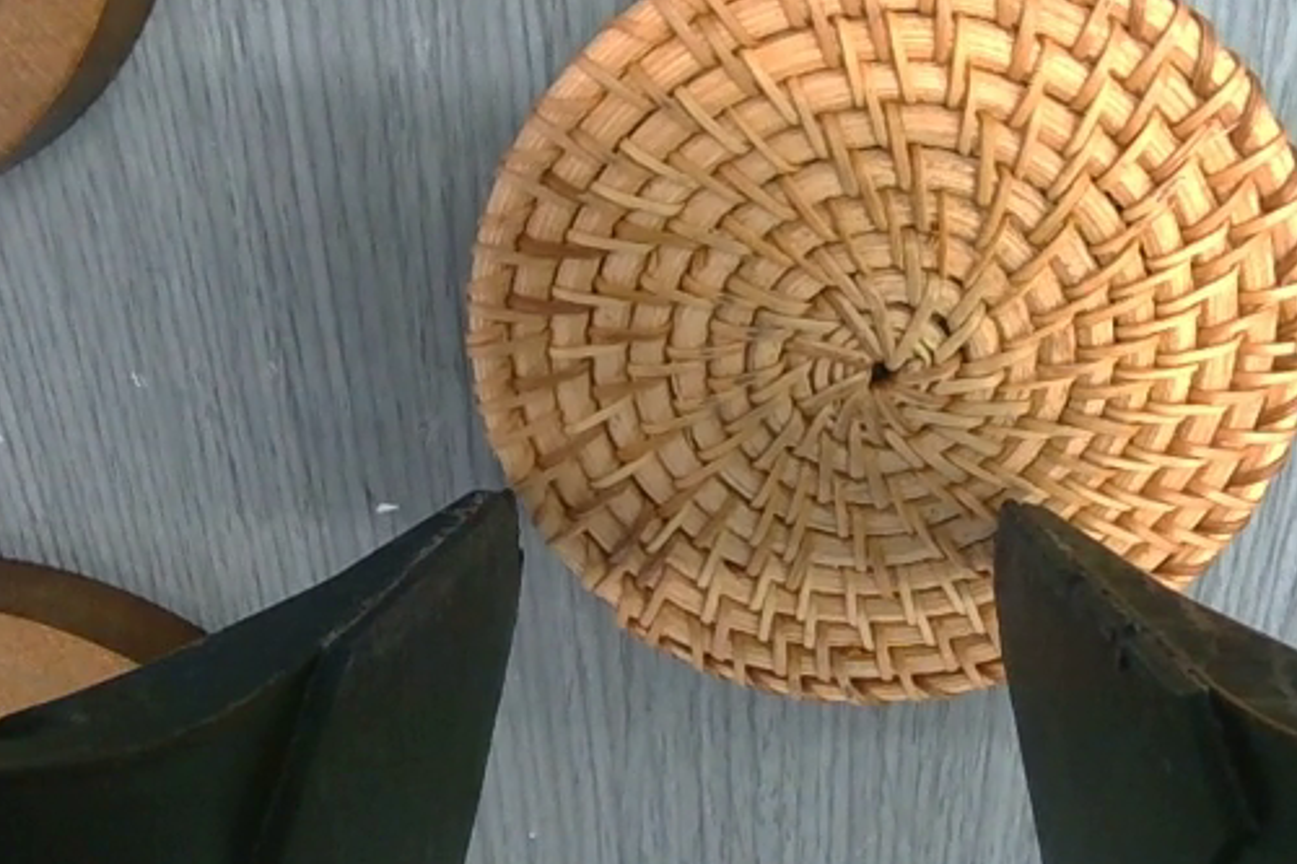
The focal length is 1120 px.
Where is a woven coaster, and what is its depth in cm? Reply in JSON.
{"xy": [898, 286], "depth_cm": 13.8}
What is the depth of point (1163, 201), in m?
0.132
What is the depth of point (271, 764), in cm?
7.7
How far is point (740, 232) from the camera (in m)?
0.135
